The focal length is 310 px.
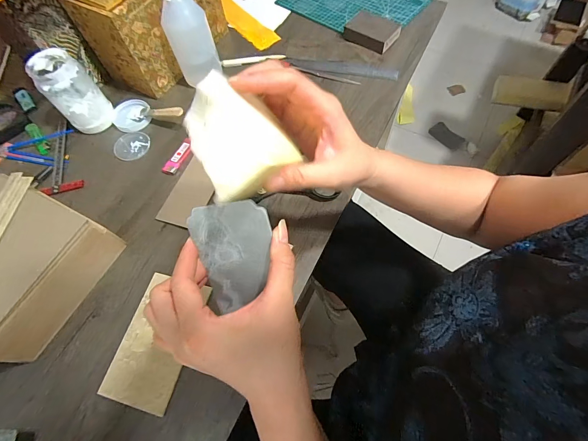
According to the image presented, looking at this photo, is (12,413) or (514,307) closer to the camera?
(514,307)

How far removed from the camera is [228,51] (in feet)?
2.127

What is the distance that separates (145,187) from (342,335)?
2.655ft

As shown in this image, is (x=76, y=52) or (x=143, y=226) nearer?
(x=143, y=226)

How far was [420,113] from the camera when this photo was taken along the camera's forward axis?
148.6cm

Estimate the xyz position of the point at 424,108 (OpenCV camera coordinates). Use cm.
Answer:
(64.1, -54.9, 149.7)

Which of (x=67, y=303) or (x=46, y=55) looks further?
(x=46, y=55)

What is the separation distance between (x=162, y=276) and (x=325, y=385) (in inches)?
30.31

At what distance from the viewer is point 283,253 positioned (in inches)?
8.97

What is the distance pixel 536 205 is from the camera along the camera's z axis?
0.293 m

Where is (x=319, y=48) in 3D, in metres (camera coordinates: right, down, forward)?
(0.055, -0.370, 0.656)

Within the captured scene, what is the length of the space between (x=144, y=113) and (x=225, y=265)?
452 mm

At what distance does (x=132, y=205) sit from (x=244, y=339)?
1.286 feet

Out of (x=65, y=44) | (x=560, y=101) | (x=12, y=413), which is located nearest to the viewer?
(x=12, y=413)

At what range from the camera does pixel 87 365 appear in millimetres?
399

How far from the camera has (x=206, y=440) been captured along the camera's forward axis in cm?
35.0

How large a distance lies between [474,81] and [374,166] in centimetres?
166.8

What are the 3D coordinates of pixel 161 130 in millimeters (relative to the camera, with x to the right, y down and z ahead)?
(-248, -168, 570)

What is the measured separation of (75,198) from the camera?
1.677 feet

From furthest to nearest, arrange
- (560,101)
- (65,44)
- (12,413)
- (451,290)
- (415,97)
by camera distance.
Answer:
(415,97), (560,101), (65,44), (12,413), (451,290)

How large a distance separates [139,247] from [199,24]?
0.400 metres

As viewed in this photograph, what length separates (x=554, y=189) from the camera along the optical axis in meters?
0.285

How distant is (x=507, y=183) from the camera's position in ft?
1.163
